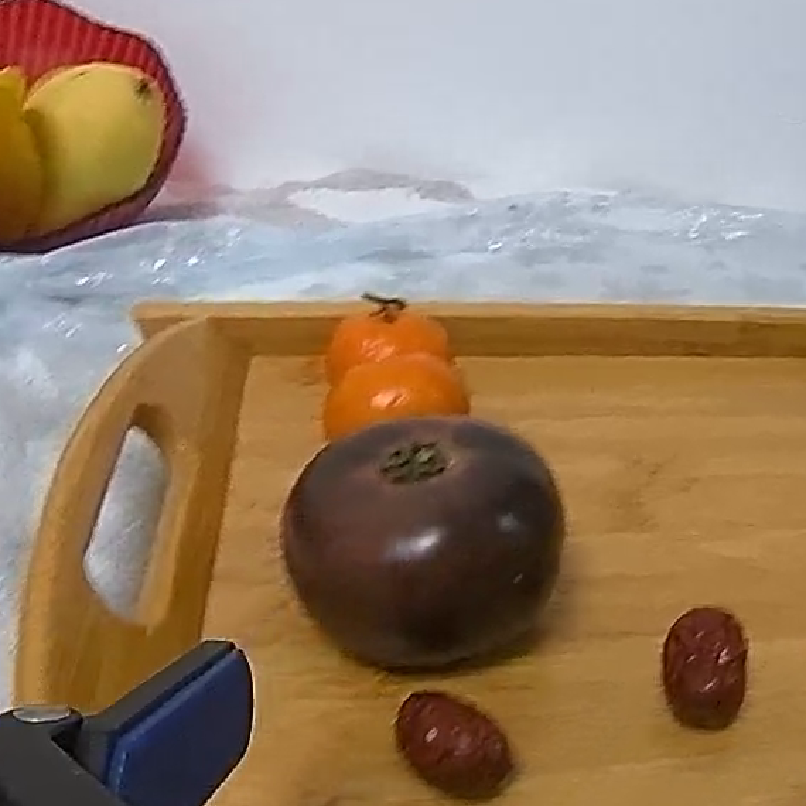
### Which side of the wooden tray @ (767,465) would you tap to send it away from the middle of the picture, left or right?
Left.

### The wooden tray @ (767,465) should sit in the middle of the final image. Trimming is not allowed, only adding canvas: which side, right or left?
Right.

